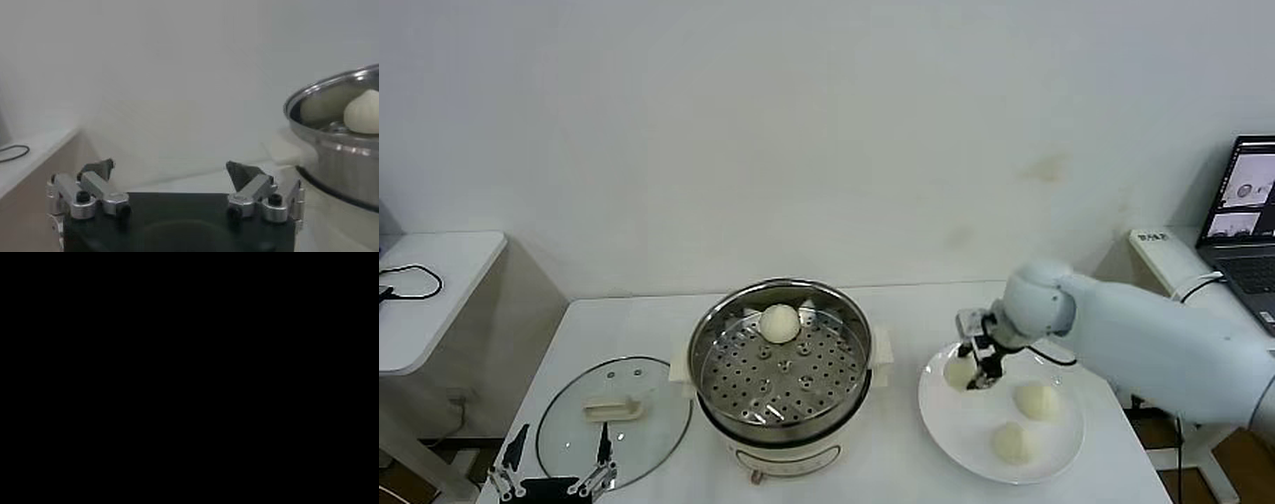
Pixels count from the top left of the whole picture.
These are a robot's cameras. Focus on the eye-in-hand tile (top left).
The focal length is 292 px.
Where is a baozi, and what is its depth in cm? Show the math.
Pixel: (376, 111)
Endpoints: (376, 90), (376, 133)
Apparent size = 133 - 90 = 43 px
Actual size ≈ 6.0 cm
Distance = focal length * actual size / apparent size = 292 * 6.0 / 43 = 40.7 cm
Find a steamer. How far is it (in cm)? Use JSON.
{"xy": [371, 164], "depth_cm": 25.0}
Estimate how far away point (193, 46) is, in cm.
69.4
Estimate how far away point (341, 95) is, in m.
0.44
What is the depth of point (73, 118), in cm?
78.1
